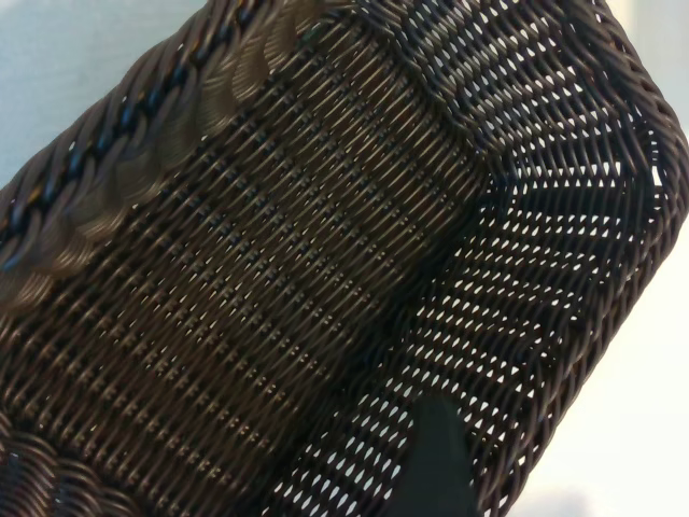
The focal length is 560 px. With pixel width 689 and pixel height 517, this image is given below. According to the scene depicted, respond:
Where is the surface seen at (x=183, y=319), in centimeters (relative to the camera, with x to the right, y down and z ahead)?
(-7.3, 3.3, 24.4)

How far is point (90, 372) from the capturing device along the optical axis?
230 millimetres

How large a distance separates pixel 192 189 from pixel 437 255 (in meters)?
0.130

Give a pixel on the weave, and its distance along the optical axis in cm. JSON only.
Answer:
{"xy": [270, 268], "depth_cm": 25.9}

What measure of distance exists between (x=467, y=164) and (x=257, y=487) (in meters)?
0.191

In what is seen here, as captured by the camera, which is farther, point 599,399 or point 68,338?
point 599,399

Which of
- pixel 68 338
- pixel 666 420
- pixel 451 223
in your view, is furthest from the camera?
pixel 666 420

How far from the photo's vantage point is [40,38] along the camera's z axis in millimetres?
219

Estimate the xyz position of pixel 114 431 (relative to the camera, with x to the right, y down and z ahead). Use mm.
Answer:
(-99, 78, 235)

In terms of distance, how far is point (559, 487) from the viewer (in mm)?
357

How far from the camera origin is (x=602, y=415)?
14.60 inches

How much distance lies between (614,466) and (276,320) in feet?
0.879

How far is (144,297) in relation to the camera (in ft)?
0.778

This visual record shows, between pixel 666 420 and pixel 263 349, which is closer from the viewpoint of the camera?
pixel 263 349

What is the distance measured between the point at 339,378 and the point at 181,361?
0.254ft

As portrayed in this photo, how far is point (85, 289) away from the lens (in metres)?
0.227

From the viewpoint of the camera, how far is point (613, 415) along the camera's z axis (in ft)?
1.232

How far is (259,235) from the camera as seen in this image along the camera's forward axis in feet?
0.839
